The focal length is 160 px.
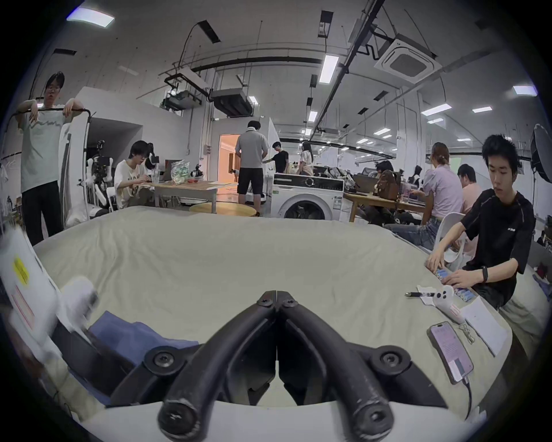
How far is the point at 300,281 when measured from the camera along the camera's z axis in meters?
0.40

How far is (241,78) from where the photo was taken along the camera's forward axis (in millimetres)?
5173

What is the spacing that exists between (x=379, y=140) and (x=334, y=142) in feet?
7.87

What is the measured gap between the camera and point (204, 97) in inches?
179.46

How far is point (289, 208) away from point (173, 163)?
989mm

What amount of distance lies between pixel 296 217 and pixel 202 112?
6023mm

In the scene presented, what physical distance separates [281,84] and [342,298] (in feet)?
26.44

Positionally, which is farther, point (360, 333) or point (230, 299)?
point (230, 299)

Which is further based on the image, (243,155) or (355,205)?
(243,155)

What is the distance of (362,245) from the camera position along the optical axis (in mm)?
646

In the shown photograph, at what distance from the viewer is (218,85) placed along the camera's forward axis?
179.30 inches

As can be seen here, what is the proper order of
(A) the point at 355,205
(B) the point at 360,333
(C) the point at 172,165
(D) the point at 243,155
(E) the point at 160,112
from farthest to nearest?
(E) the point at 160,112
(D) the point at 243,155
(A) the point at 355,205
(C) the point at 172,165
(B) the point at 360,333

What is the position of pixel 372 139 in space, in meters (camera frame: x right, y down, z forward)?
(4.830, -4.082, 6.614)

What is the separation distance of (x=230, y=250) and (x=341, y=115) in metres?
9.07

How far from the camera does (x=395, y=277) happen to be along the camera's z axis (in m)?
0.41

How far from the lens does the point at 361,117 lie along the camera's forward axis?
263.48 inches

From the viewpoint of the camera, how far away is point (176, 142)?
184.44 inches

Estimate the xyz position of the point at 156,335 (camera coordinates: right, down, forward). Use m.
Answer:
(-0.202, 0.194, 0.182)

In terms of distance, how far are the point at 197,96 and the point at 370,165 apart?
8142mm

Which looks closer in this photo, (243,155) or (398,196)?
(398,196)

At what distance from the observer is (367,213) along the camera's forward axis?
2018 millimetres

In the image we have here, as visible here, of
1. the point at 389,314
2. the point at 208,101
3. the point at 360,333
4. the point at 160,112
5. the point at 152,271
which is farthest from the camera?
the point at 208,101

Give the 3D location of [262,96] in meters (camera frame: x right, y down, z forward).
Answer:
(-0.660, -6.051, 6.414)
